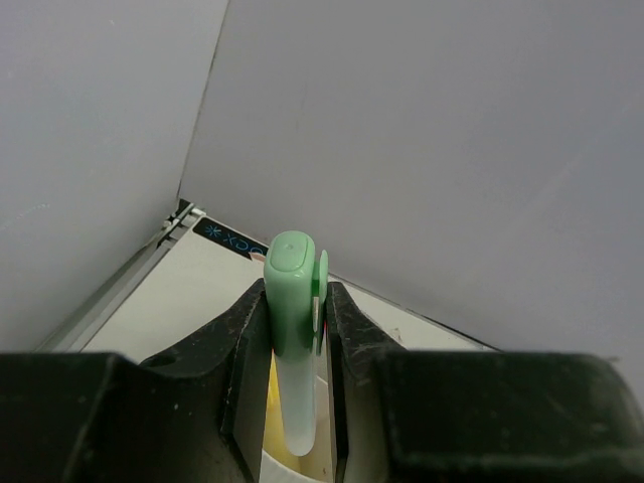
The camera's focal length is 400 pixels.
How far from the camera would you say the spot at pixel (237,123) is? In m, please. No need to be exact. Digits only. Answer: 0.44
How far from the camera would you say the spot at pixel (149,46) is? In m, please. No need to be exact. Digits only. Answer: 0.28
How far from the camera would you say the spot at pixel (638,247) is? In m, please. No need to be exact. Digits only. Answer: 0.43
